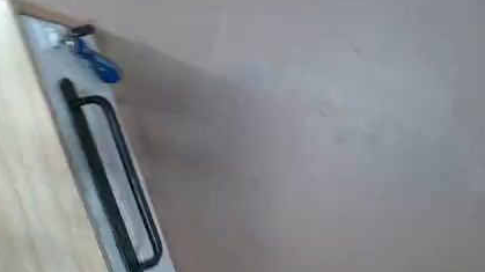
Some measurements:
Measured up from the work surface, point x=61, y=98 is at 0.187 meters.
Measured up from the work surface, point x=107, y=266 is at 0.204 meters.
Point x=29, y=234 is 0.209 meters above the work surface.
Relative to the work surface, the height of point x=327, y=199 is 0.000 meters.
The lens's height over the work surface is 0.537 meters.
